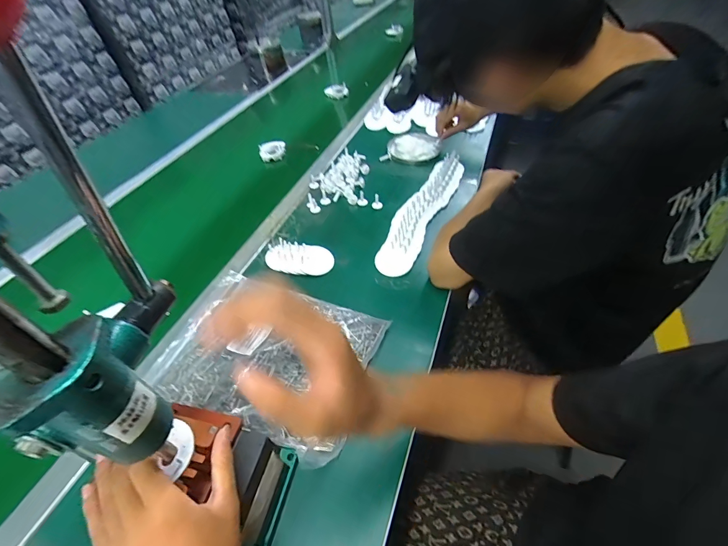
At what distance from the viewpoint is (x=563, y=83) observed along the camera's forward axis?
0.404 meters

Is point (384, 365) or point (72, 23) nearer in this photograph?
point (384, 365)

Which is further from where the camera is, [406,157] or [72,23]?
[72,23]

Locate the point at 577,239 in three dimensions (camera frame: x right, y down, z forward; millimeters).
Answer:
(257, -41, 421)

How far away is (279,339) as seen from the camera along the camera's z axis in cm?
21.1

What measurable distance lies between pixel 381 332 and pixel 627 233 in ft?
1.045

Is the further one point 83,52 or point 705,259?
point 83,52

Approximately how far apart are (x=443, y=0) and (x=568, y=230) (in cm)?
31.3

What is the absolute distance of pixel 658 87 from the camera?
35.6cm

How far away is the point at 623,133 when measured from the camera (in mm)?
350

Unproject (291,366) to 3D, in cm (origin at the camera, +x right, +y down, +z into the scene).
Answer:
(-4.4, 5.6, 21.1)

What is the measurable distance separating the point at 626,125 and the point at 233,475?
1.632 feet

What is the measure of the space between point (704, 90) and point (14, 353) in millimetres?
622

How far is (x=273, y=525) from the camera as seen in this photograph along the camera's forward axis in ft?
1.130

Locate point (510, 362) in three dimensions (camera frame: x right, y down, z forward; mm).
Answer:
(275, 167, 657)

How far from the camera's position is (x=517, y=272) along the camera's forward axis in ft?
1.579

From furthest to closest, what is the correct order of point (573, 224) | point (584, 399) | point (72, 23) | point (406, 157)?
point (72, 23)
point (406, 157)
point (573, 224)
point (584, 399)

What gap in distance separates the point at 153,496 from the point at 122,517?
0.024m

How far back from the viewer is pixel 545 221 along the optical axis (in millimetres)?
415

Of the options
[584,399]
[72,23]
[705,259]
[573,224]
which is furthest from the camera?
[72,23]

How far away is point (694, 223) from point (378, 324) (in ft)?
1.328

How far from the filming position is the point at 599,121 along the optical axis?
1.201ft

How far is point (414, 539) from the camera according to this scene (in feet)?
1.600
